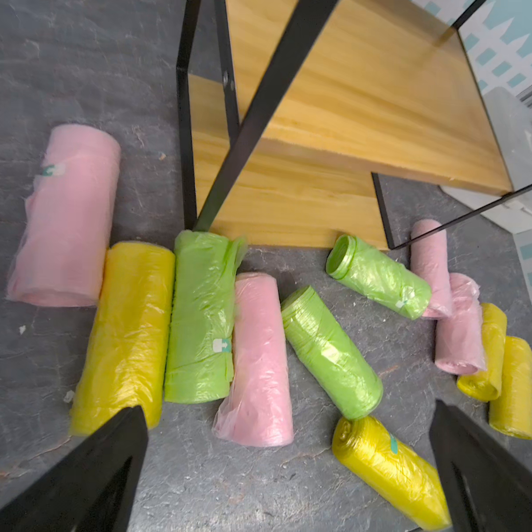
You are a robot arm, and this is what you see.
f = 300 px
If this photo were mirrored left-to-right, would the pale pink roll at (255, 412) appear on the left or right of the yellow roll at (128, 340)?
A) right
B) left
B
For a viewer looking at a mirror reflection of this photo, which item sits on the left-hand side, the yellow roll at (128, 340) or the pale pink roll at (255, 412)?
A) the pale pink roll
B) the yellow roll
A
